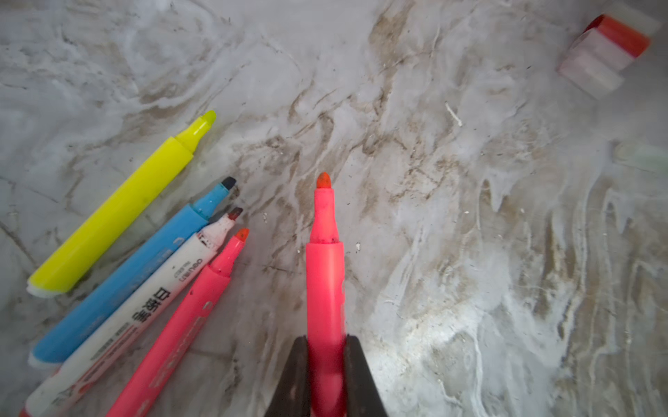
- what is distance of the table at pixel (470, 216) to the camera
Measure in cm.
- about 15.4 cm
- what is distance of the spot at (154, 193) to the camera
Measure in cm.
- about 13.0 cm
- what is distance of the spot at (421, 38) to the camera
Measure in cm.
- about 17.0 cm
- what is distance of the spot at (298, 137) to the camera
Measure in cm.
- about 15.1 cm
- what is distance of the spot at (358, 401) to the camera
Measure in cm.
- about 6.3 cm
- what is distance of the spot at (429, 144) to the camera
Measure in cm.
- about 15.9 cm
